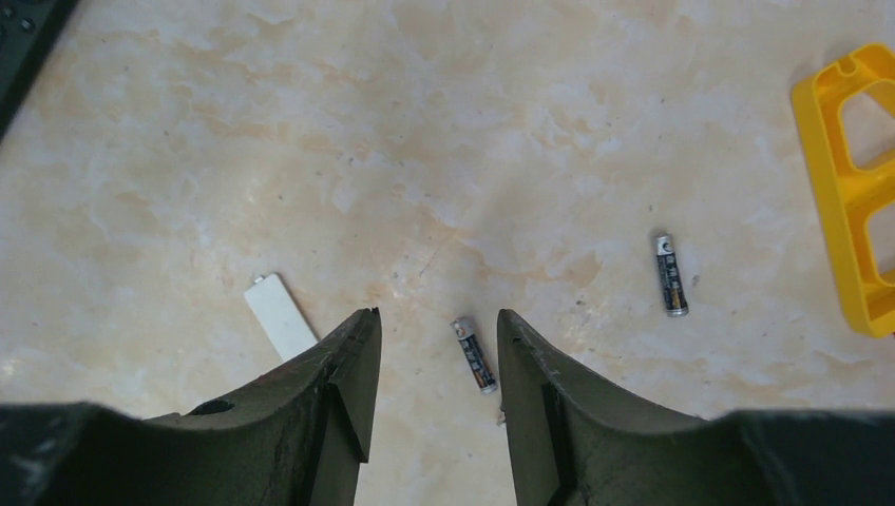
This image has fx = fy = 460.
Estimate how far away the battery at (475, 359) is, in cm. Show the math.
Physical span ≈ 4.3 cm
Opposite edges: (459, 319), (489, 392)
Span in the image = sqrt((489 - 459)^2 + (392 - 319)^2) = 79 px
Depth = focal length * physical span / span in the image = 460 * 4.3 / 79 = 25.0 cm
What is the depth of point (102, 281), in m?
0.27
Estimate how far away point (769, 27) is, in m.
0.22
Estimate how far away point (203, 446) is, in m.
0.04
